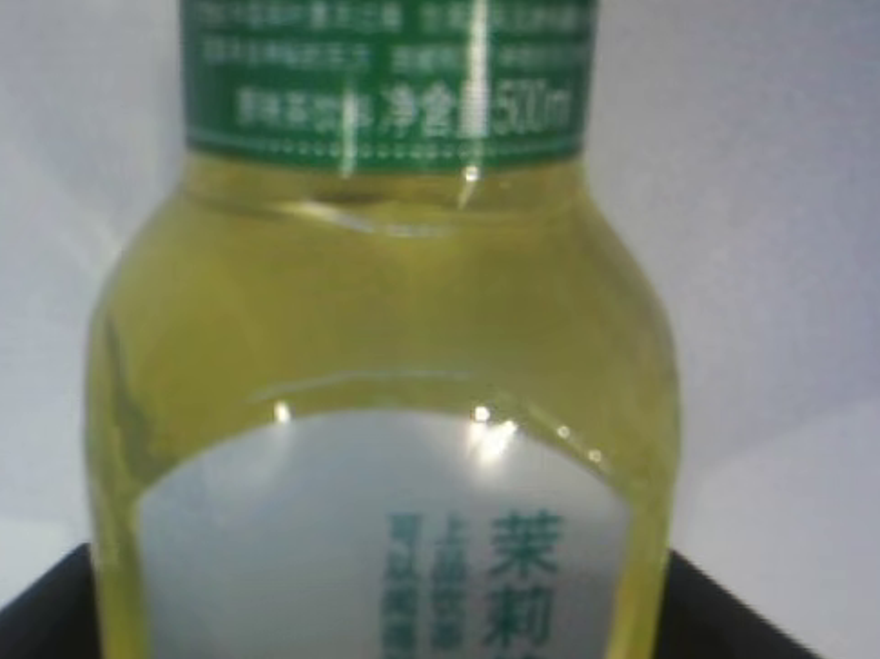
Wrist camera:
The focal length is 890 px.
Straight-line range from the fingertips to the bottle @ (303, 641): 0.04 metres.
